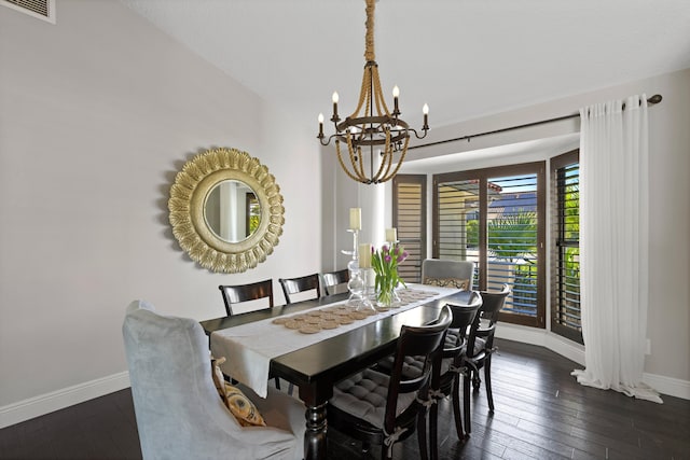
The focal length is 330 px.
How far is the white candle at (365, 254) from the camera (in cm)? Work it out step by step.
Opposite edges: (365, 243), (364, 269)
Real size ≈ 17.0 cm
Size in the image = √((365 - 364)² + (269 - 243)²) = 26 px
Depth = focal length · real size / size in the image = 330 · 17.0 / 26 = 215.8 cm
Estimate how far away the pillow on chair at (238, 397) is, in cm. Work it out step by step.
Opposite edges: (211, 358), (257, 426)
Real size ≈ 33.3 cm
Size in the image = √((257 - 211)² + (426 - 358)²) = 82 px
Depth = focal length · real size / size in the image = 330 · 33.3 / 82 = 134.0 cm
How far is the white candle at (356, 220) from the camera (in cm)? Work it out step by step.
Opposite edges: (355, 207), (355, 230)
Real size ≈ 15.4 cm
Size in the image = 230 - 207 = 23 px
Depth = focal length · real size / size in the image = 330 · 15.4 / 23 = 221.0 cm
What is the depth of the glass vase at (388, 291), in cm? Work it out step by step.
Opposite edges: (384, 278), (384, 307)
Real size ≈ 20.3 cm
Size in the image = 307 - 278 = 29 px
Depth = focal length · real size / size in the image = 330 · 20.3 / 29 = 231.0 cm
